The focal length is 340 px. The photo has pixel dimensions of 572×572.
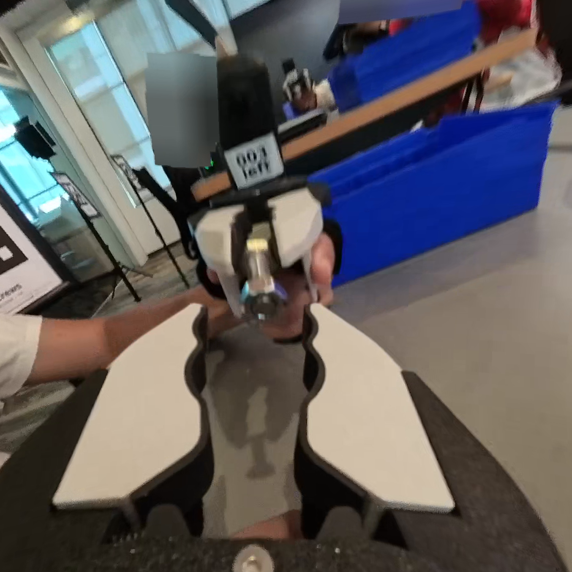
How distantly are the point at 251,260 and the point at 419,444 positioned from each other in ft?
0.332

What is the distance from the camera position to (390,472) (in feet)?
0.211

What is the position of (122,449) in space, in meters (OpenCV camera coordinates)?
(-0.034, 0.034, 0.064)

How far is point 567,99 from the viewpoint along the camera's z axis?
122.3 cm

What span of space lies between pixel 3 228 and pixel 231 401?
23.36 inches

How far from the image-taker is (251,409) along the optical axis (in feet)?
0.924

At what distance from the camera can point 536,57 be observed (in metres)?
1.283

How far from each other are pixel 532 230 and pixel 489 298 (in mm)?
131

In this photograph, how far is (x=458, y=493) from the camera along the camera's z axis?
0.062m

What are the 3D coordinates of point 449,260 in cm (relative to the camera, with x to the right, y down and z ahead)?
(17.2, -2.2, 39.2)

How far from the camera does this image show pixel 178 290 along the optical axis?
127.86 inches

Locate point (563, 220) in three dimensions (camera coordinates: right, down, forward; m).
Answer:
(0.276, -0.060, 0.384)

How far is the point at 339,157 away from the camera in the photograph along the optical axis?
838 mm

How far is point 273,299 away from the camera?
13.5 cm

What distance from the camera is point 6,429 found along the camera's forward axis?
1968 millimetres
